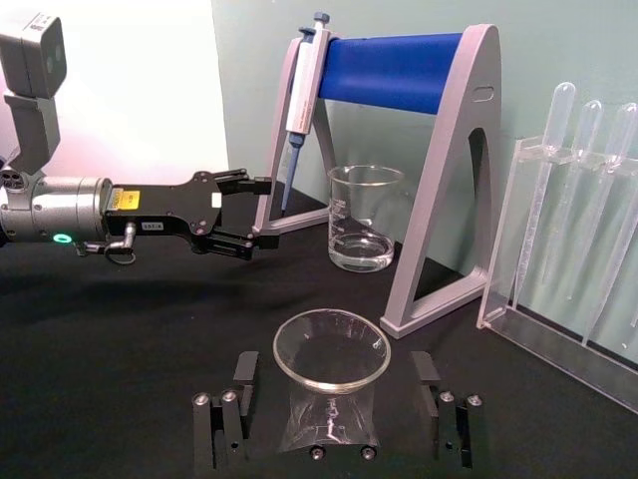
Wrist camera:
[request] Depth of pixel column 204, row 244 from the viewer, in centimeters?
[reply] 34.0
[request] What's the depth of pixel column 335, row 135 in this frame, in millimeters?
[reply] 659
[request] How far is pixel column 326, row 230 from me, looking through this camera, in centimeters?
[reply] 62.4
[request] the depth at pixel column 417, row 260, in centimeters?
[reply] 35.9
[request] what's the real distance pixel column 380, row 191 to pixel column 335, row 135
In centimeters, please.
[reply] 24.1
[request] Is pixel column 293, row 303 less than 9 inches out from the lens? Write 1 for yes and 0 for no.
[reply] 0
